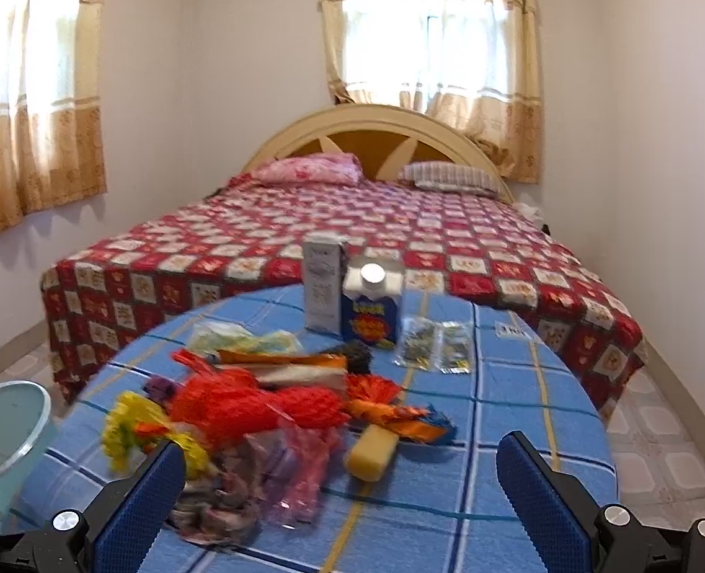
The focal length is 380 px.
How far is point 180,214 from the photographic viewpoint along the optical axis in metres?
1.53

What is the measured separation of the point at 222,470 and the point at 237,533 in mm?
50

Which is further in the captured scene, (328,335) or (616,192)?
(616,192)

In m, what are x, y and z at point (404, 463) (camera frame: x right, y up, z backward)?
(0.045, -0.149, -0.298)

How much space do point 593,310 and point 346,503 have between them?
0.66 meters

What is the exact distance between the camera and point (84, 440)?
277 mm

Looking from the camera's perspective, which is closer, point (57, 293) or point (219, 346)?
point (219, 346)

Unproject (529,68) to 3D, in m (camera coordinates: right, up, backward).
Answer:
(1.224, 1.545, -2.138)

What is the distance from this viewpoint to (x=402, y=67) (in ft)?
7.78

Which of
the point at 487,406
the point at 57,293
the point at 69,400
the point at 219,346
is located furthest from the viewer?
the point at 69,400

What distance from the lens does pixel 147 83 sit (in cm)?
221.9

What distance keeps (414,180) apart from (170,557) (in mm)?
2270

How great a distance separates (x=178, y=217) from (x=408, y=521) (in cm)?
151.3

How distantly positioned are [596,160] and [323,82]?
200.3 cm

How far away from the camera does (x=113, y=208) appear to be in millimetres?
2136

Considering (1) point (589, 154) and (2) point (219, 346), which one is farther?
(1) point (589, 154)

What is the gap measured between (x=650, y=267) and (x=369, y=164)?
75.76 inches

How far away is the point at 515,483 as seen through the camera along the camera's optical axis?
8.7 cm

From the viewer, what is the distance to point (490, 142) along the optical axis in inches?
94.61

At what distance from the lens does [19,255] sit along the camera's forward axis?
1429mm

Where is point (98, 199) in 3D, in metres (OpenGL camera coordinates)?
(-1.578, 0.595, -1.990)

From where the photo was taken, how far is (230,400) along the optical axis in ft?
0.81

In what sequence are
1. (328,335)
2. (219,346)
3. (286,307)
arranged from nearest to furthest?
1. (219,346)
2. (328,335)
3. (286,307)
